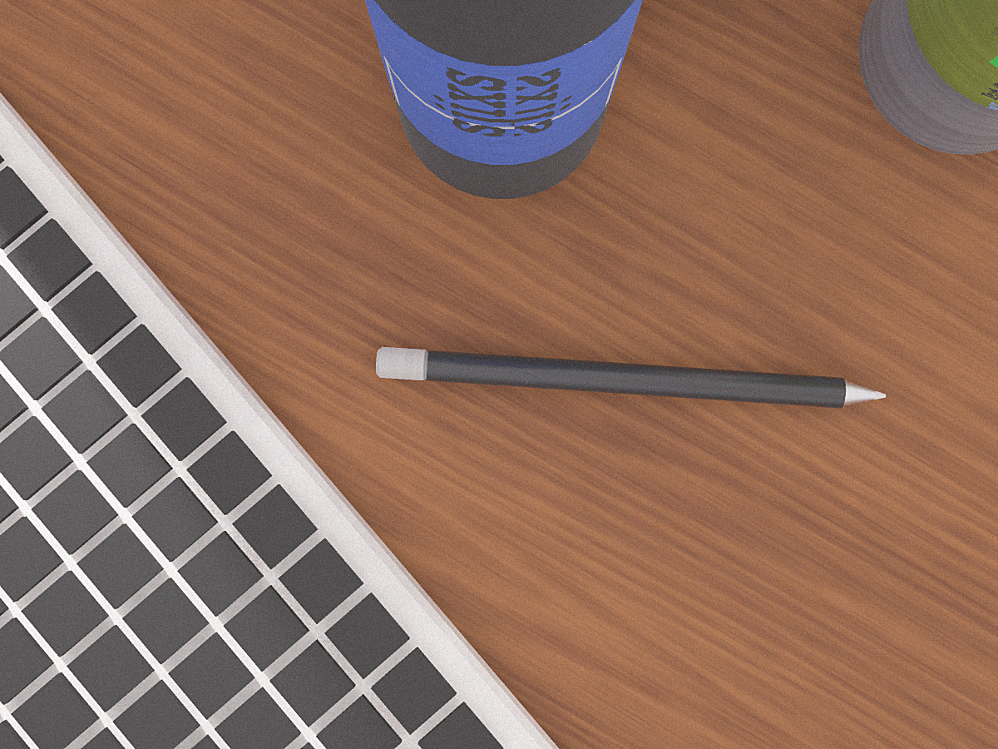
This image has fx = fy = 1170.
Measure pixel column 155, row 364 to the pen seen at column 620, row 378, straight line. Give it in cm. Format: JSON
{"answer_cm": 12.6}
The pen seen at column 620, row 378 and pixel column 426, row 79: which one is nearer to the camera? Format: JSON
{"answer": "pixel column 426, row 79"}
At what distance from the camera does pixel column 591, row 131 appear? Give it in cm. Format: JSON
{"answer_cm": 30.5}
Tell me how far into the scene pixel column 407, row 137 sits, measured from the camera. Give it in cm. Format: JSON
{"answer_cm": 33.2}
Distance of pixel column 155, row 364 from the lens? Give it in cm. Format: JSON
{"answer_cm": 31.3}
